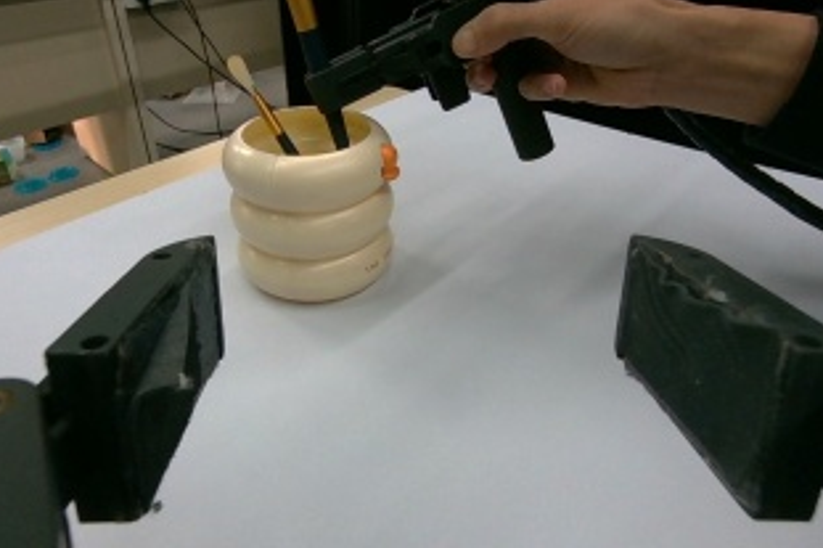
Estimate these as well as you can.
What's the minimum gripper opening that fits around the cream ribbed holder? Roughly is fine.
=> around 0.10 m
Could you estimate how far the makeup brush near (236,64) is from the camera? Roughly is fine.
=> around 0.35 m
